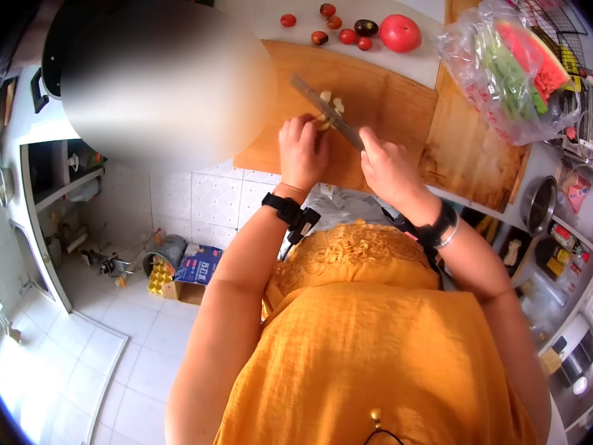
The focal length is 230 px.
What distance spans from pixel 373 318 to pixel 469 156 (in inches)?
17.94

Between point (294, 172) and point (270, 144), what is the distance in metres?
0.087

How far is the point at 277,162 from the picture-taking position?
398 millimetres

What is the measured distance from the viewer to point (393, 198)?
0.908ft

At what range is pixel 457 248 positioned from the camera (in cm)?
24.6

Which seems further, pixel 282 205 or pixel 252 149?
pixel 252 149

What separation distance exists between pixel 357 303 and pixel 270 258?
18.0 cm

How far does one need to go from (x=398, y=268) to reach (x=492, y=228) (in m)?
1.104

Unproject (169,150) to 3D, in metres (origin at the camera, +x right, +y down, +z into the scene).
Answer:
(-0.705, -0.402, 1.075)

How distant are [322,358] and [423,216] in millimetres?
210

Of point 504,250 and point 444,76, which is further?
point 504,250

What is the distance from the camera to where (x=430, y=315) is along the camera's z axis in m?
0.178

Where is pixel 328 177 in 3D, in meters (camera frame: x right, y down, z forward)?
(0.062, -0.087, 0.429)

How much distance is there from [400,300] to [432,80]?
1.389ft

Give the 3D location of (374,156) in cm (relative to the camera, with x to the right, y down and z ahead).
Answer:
(9.9, -8.5, 27.0)

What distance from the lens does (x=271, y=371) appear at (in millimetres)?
155

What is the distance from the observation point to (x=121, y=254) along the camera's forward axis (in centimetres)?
107.1

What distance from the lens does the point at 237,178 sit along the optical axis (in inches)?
46.06

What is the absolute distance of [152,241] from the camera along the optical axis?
3.979 ft

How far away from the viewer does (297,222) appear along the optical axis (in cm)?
38.9
